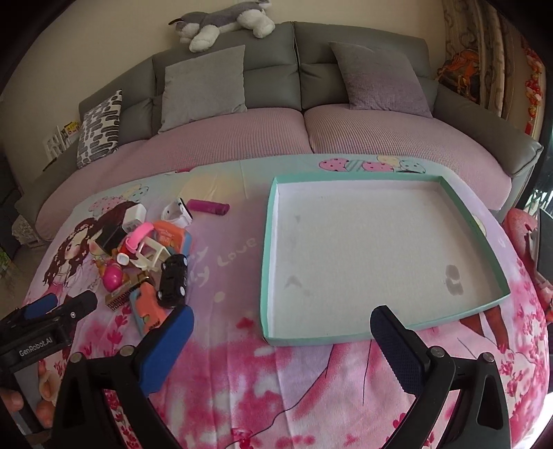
(1) how far is point (129,308) from point (349,323) in real life
(a) 0.513 m (b) 0.267 m
Solution: b
(2) Taking 0.8 m as the threshold, is point (271,174) beyond it from the camera?
(a) No (b) Yes
Solution: a
(3) Which is the more distant of point (349,323) and point (229,268)?
(a) point (229,268) (b) point (349,323)
Solution: a
(4) Find out if point (318,268) is farther than 0.1 m from the camera
(a) Yes (b) No
Solution: a
(5) depth of point (129,308)
(a) 0.219 m (b) 0.113 m
Solution: a
